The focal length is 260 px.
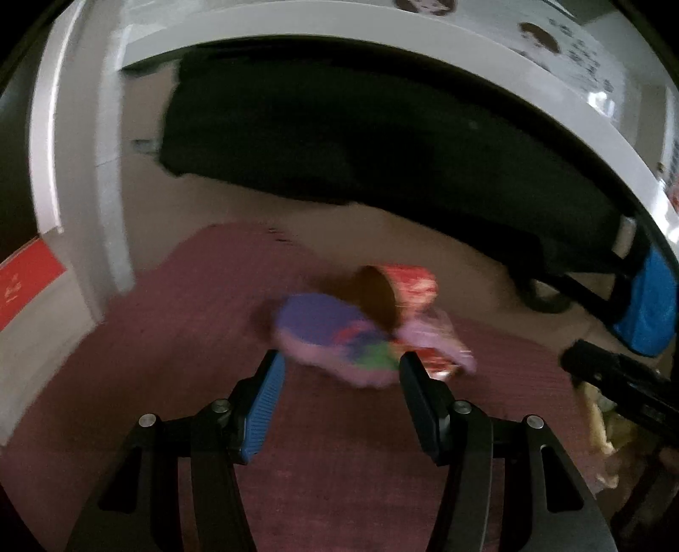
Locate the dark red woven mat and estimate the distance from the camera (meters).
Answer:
(191, 340), 0.199 meters

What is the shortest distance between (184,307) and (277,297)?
99mm

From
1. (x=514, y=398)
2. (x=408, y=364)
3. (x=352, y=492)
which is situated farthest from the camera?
(x=514, y=398)

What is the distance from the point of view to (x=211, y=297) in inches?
9.50

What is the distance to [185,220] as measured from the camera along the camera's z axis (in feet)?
1.238

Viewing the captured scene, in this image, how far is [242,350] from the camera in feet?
0.684

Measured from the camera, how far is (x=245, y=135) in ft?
0.799

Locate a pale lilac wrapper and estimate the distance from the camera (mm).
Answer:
(437, 340), 263 mm

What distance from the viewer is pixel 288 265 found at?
0.312 meters

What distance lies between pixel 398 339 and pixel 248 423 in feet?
0.690

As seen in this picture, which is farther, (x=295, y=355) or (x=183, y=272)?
(x=183, y=272)

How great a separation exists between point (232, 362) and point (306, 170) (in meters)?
0.208

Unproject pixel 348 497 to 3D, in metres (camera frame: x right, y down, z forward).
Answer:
(0.006, 0.141, 0.133)

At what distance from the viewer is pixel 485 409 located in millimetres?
214

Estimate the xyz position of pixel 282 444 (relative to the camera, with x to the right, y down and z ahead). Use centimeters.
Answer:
(-4.0, 11.0, 15.5)

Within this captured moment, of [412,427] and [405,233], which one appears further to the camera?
[405,233]

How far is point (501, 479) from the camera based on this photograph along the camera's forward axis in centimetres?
15.1

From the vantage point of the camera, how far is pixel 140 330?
0.611 feet

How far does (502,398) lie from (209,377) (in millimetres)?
291
